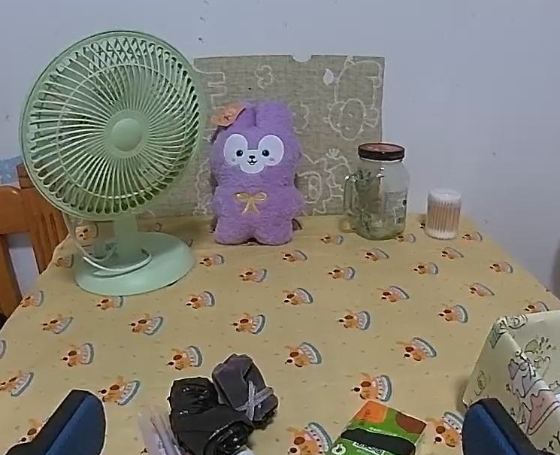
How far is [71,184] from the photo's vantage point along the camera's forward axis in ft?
1.540

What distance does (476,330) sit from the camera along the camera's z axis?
1.561ft

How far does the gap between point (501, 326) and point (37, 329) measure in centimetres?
49.6

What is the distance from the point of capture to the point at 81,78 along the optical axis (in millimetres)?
439

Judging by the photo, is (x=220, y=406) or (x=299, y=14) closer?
(x=220, y=406)

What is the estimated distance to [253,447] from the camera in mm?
337

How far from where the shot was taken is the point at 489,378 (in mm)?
313

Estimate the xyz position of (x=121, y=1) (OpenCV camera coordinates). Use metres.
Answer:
(-0.256, -0.373, 0.662)

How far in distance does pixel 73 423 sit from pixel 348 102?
29.08 inches

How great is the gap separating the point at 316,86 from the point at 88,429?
0.719m

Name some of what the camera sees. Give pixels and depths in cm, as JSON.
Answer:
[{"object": "black roll", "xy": [204, 422], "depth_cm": 30.0}, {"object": "purple plush", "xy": [253, 174], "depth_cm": 68.6}, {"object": "green tissue pack", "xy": [373, 448], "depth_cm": 30.2}, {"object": "swab tub", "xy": [443, 215], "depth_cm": 71.4}, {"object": "green fan", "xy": [114, 155], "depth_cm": 47.0}, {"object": "jar", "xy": [380, 192], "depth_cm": 69.8}]

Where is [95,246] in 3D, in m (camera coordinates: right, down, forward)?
(-0.268, 0.024, 0.638)

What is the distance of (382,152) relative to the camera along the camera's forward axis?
2.225 ft

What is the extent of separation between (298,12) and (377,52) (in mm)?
148

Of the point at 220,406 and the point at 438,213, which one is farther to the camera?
the point at 438,213

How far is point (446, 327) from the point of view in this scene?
1.589 feet

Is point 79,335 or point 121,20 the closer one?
point 79,335

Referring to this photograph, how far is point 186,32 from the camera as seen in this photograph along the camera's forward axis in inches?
27.40
